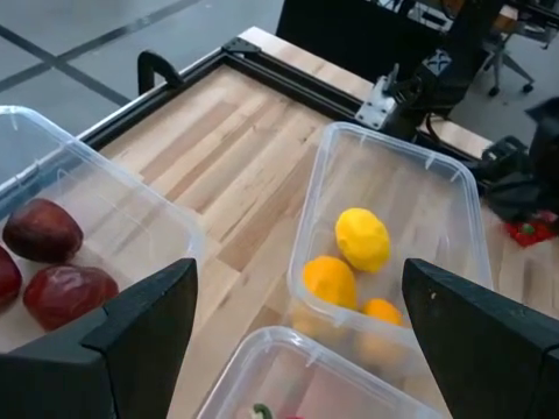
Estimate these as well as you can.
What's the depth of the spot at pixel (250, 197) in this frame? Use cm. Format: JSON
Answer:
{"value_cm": 55.3}
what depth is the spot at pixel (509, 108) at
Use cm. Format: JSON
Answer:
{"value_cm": 264.4}
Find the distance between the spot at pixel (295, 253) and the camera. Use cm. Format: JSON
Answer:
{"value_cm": 32.8}
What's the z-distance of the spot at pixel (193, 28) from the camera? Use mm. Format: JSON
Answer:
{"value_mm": 2518}
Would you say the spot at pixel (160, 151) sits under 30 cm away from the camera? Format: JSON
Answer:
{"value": false}
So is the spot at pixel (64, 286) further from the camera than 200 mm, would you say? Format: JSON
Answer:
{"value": true}
